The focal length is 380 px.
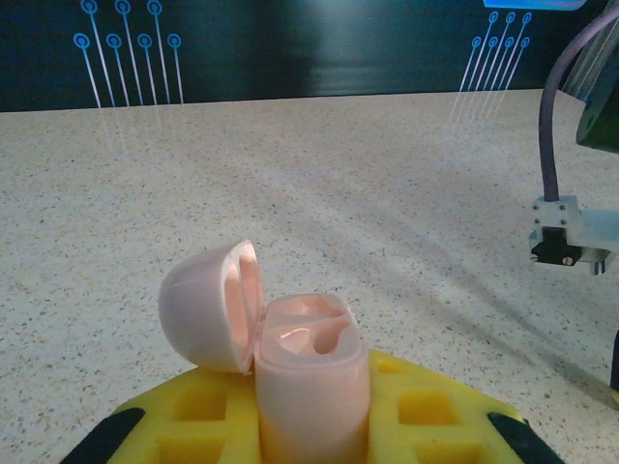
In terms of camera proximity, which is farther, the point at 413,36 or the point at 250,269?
the point at 413,36

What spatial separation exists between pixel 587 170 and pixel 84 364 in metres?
0.613

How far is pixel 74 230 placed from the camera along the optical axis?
333 mm

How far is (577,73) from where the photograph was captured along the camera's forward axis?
75.2cm

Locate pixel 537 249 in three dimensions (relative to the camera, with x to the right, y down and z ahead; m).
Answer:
(0.142, 0.011, 0.233)

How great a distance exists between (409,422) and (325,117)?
0.534 meters

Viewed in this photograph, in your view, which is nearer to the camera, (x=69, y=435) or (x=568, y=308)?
(x=69, y=435)

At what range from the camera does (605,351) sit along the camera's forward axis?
28.5 centimetres

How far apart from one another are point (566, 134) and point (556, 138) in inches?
1.29

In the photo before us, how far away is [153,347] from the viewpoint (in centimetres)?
25.5

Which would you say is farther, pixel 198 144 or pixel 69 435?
pixel 198 144

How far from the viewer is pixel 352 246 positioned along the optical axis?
1.153 ft

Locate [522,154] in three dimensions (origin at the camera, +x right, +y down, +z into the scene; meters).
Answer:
(0.301, -0.109, 0.527)

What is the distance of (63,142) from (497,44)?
708mm

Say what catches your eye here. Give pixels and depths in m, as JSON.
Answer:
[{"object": "charging case", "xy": [309, 388], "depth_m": 0.057}]

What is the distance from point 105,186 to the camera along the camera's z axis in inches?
15.20

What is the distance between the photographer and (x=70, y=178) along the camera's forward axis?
392mm

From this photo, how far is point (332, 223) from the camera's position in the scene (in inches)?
14.66
